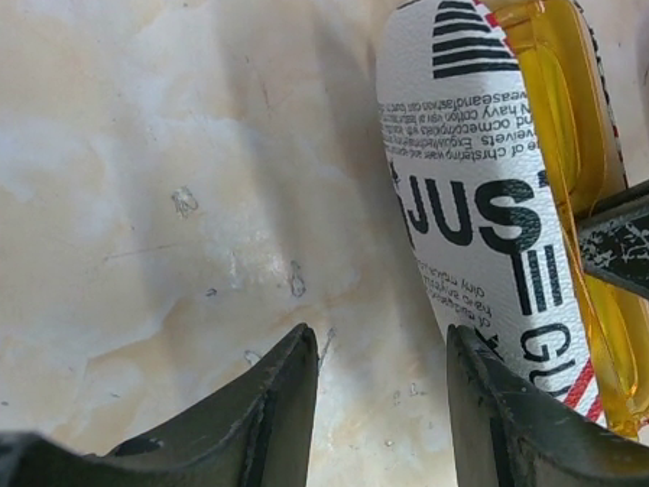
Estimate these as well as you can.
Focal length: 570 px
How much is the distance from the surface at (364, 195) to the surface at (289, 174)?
I'd say 0.025 meters.

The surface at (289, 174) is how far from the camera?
0.162 meters, roughly.

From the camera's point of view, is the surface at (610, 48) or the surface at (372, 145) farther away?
The surface at (610, 48).

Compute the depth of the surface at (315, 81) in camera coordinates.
0.164 meters or so.

